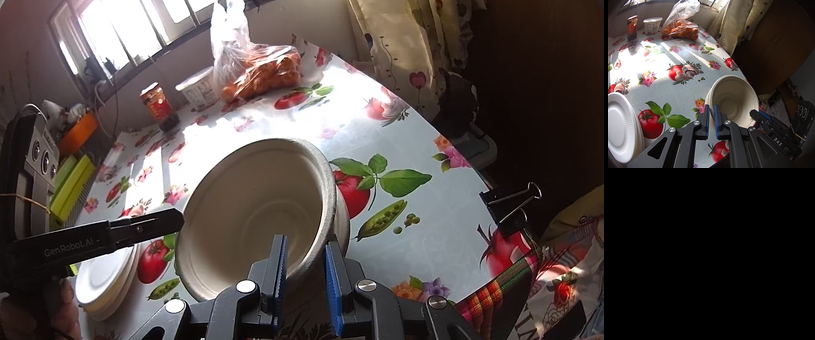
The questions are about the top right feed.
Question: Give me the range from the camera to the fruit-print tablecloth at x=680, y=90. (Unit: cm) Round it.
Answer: It's roughly 20 centimeters from the lens.

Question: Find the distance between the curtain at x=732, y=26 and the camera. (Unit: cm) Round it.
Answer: The depth is 42 centimeters.

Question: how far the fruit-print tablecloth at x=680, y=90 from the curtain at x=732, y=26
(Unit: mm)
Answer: The distance is about 541 millimeters.

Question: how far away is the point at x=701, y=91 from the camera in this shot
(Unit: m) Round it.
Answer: Roughly 0.23 meters.

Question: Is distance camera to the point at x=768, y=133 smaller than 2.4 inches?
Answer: no

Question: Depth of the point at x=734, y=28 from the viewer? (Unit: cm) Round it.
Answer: It's roughly 43 centimeters from the lens.

